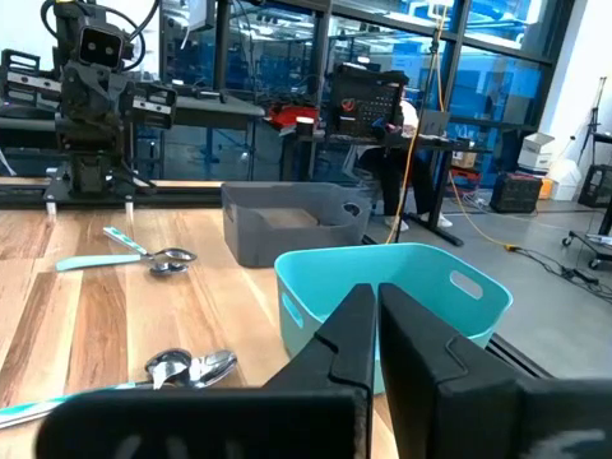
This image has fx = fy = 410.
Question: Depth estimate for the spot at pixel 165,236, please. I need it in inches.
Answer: approx. 24 in

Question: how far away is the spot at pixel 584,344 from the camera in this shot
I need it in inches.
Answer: approx. 79 in

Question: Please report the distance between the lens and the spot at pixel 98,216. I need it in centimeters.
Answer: approx. 66 cm

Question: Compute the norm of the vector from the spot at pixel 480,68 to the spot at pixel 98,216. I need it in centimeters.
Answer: approx. 482 cm

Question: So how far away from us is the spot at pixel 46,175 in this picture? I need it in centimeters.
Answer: approx. 82 cm

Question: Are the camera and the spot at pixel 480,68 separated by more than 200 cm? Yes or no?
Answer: yes

